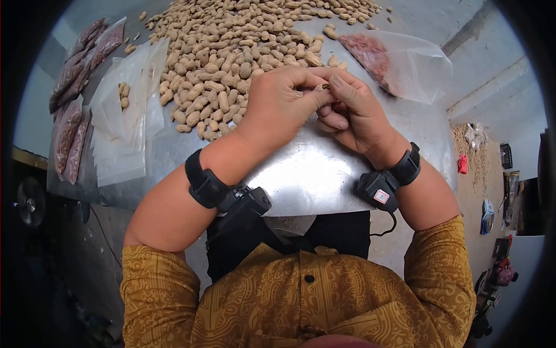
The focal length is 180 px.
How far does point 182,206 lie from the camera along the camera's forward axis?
0.542 ft

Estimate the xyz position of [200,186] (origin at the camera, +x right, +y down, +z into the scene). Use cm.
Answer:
(-8.3, 1.3, 16.7)

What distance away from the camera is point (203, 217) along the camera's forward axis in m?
0.19

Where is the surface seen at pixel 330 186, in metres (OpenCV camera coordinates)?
(0.069, 0.019, 0.245)

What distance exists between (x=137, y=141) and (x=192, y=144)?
0.11 metres

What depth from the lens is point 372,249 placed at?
102.7cm

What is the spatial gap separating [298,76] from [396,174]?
17.0cm

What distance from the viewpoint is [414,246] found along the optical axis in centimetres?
21.4

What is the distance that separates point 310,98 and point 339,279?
0.22 m

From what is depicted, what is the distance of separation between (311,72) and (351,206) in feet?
0.63

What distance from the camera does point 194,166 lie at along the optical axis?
0.17 meters

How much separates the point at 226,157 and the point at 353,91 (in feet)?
0.48

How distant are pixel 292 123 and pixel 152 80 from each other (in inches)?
11.31

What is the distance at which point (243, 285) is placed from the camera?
0.19m

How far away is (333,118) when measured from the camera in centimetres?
19.7

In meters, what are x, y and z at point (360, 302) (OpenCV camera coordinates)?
(0.090, 0.145, 0.147)

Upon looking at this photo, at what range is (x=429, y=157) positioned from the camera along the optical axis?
10.31 inches

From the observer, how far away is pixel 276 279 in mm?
204
